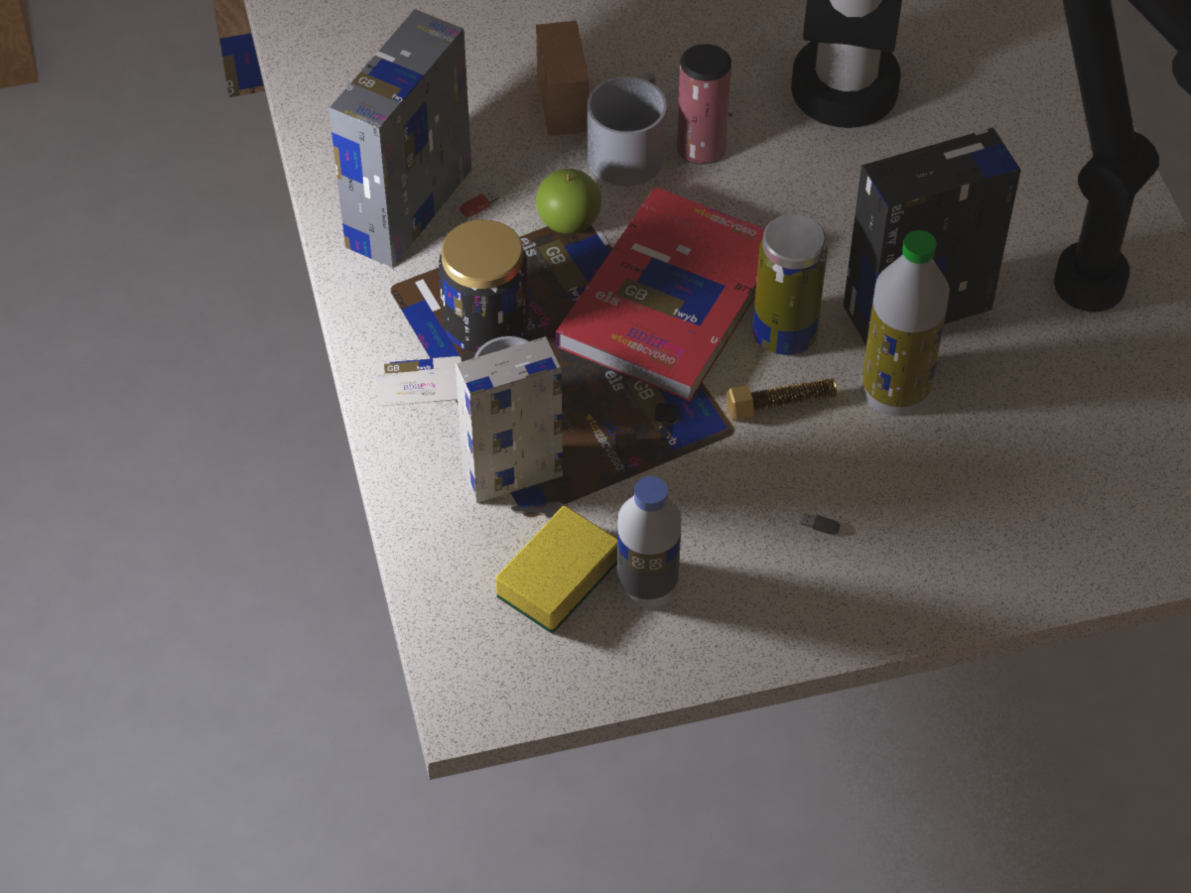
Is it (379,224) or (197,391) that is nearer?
(379,224)

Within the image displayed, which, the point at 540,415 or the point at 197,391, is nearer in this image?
the point at 540,415

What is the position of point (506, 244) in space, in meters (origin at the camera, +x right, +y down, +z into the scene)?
(-0.087, -0.198, 2.421)

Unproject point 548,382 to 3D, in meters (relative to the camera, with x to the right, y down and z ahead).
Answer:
(-0.043, -0.059, 2.269)

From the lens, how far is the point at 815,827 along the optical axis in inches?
119.42

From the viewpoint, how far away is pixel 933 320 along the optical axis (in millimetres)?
2331

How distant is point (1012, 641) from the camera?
229.4 centimetres

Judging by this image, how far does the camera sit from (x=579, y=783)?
3068mm

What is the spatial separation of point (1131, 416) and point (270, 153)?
5.467 ft

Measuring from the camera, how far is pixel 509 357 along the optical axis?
2.265 metres

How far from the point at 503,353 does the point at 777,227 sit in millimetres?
315

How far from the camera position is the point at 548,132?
104.73 inches

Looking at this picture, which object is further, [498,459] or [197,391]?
[197,391]

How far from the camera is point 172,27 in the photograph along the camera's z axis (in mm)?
3855

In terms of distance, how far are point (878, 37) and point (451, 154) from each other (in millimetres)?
462

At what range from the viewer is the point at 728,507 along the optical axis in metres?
2.376

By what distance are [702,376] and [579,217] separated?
22.1 cm

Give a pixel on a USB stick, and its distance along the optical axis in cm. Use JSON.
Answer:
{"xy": [478, 203], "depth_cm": 259.7}

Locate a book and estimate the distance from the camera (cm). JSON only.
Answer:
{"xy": [667, 295], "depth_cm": 250.1}
